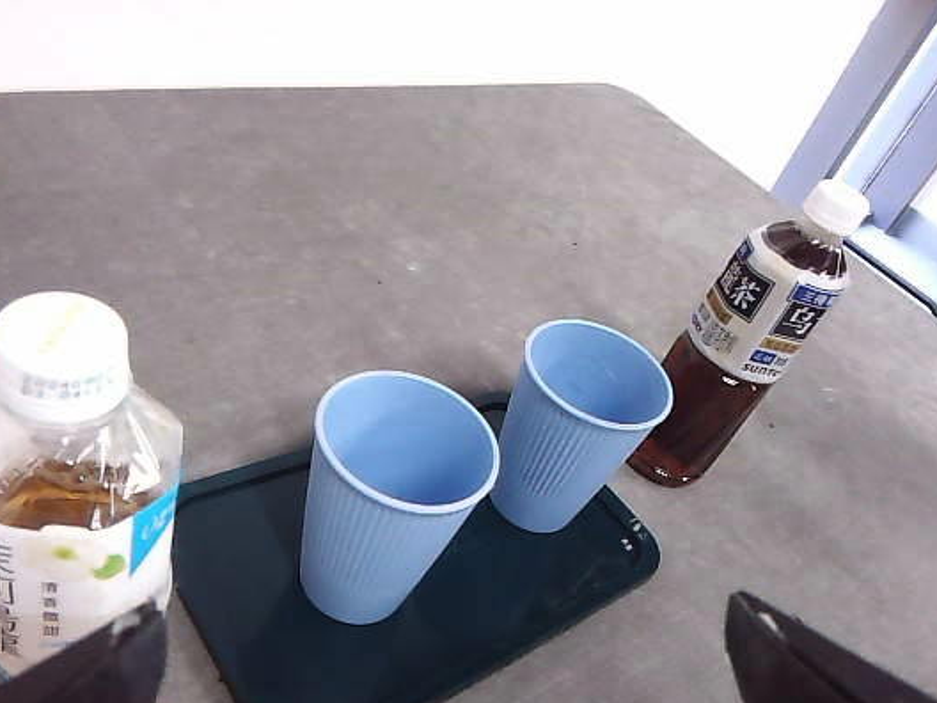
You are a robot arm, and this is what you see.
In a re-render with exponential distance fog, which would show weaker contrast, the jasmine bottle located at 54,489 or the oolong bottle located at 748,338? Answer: The oolong bottle.
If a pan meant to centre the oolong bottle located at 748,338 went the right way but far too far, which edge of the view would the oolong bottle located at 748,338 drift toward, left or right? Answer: Left.
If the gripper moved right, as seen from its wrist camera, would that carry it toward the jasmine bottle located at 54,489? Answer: No.
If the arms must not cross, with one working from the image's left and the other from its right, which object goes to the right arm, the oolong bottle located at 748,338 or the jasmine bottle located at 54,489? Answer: The oolong bottle.
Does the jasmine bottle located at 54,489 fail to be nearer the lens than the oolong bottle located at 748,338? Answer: No.
